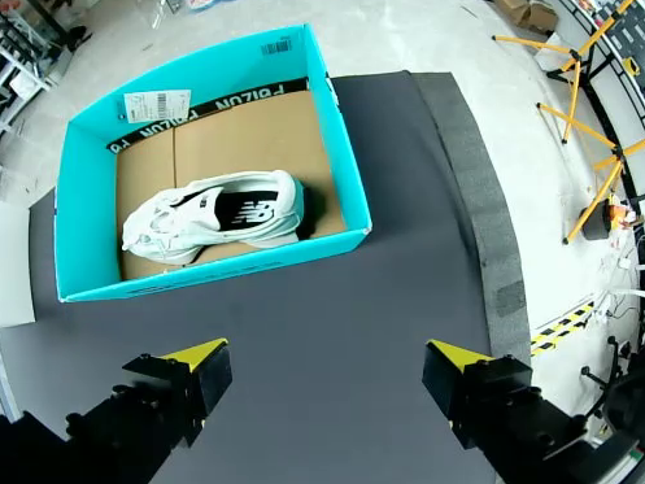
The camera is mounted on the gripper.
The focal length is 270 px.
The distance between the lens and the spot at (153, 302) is 38 centimeters.
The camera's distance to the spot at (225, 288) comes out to 38 centimeters.
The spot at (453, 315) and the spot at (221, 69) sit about 50 centimeters from each other.
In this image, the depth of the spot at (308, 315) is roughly 37 centimeters.
